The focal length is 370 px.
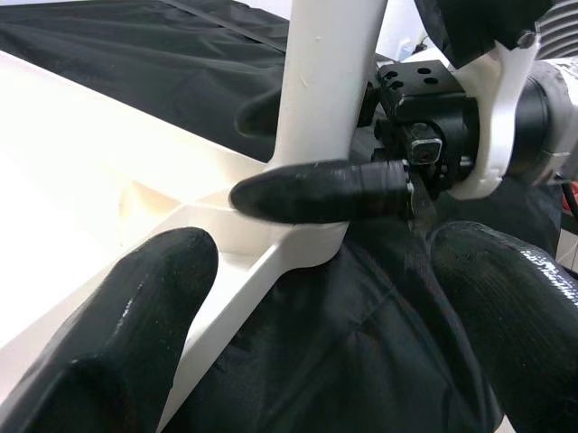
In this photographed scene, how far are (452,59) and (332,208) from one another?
0.235ft

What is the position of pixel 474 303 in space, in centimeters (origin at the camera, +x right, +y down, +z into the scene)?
(3.9, 1.9, 7.8)

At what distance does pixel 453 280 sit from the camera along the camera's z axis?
88 mm

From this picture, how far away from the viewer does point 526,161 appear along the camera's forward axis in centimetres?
16.1

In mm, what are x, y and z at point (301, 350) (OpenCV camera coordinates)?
(4, 70, 191)

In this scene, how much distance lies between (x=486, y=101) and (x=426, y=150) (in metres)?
0.029

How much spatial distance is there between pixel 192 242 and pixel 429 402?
15.7cm

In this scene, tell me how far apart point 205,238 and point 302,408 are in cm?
11.7

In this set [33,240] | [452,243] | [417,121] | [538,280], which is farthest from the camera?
[33,240]

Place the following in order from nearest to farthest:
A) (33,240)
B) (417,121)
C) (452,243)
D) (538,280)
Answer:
(538,280) → (452,243) → (417,121) → (33,240)

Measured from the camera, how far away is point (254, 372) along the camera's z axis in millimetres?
178

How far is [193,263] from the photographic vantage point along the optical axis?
0.085 m

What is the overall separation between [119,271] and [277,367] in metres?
0.133

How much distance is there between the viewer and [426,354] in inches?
7.83

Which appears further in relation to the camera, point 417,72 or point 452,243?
point 417,72

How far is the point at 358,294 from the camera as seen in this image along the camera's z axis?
0.729ft

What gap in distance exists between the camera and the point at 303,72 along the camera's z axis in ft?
0.506

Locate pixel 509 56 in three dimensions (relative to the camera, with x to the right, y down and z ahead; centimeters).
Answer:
(7.5, -5.5, 12.7)

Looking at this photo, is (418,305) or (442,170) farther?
(418,305)

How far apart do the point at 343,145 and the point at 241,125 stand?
80mm

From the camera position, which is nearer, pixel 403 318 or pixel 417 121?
pixel 417 121

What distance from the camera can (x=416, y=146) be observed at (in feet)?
0.477

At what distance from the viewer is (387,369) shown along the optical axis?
0.191 m
